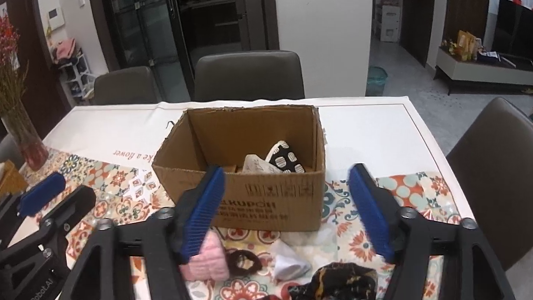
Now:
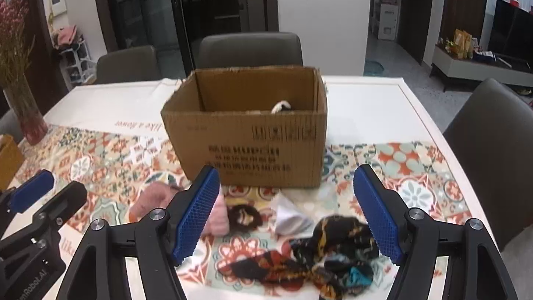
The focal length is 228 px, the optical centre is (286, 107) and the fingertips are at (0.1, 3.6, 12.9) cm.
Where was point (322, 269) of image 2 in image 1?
out of view
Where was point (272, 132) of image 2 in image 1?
[267, 190]
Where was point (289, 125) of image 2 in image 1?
[284, 184]
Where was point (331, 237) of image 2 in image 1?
[328, 285]
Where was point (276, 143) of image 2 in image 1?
[271, 198]
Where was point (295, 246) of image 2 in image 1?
[293, 293]
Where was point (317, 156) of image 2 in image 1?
[315, 207]
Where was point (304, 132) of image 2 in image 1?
[301, 190]
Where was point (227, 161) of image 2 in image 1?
[223, 210]
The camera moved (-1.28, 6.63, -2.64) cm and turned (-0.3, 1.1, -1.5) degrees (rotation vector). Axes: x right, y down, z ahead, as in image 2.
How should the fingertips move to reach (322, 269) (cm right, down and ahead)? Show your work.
Same point in image 1: out of view, so can't triangulate
Estimated depth ≈ 22.2 cm
Right of the camera ≈ 4.3 cm
Down from the camera ≈ 19.7 cm
From the fingertips = (right, down, depth) - fingertips = (4.3, 19.7, 22.2) - (0.1, 3.6, 12.9) = (4.2, 16.1, 9.3) cm
Would the fingertips close on that exact spot? no
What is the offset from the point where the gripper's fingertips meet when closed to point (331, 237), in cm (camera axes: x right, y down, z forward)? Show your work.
Same point in image 1: (328, 285)
Lens distortion: too large to triangulate
Estimated depth ≈ 25.3 cm
Right of the camera ≈ 5.8 cm
Down from the camera ≈ 16.6 cm
From the fingertips = (right, down, depth) - fingertips = (5.8, 16.6, 25.3) - (0.1, 3.6, 12.9) = (5.7, 13.0, 12.4) cm
Would the fingertips close on that exact spot? no
